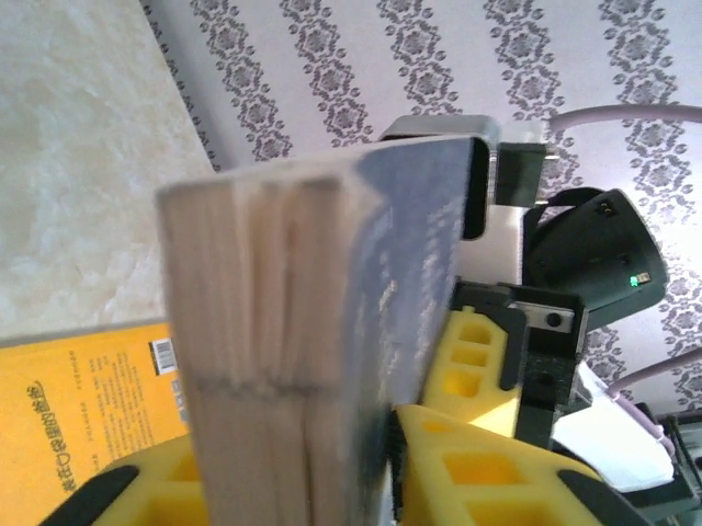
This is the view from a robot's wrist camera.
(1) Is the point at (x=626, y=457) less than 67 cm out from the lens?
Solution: yes
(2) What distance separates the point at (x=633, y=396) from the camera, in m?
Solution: roughly 0.728 m
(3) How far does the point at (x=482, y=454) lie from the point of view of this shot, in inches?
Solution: roughly 2.8 in
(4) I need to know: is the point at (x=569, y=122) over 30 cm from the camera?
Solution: yes
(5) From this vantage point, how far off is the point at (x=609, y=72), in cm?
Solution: roughly 58.5 cm
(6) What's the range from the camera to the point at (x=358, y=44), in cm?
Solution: roughly 63.6 cm
